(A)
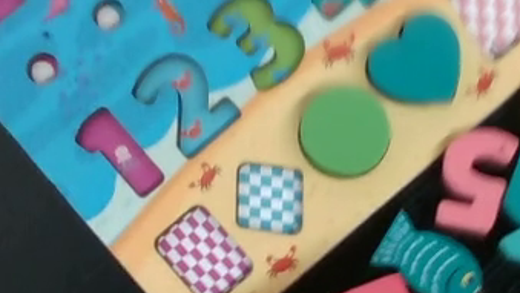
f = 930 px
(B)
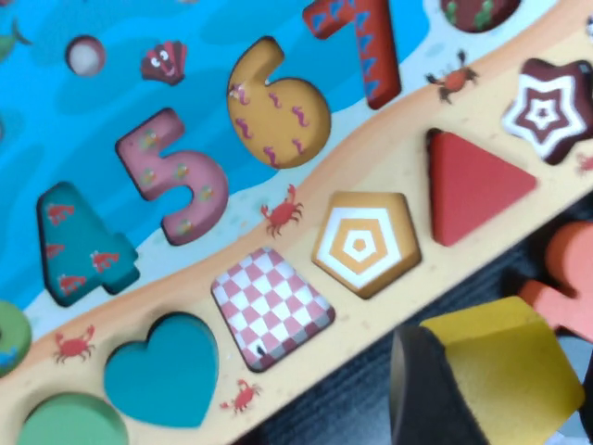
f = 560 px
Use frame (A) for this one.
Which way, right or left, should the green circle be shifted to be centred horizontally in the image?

left

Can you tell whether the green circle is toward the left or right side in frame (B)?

left

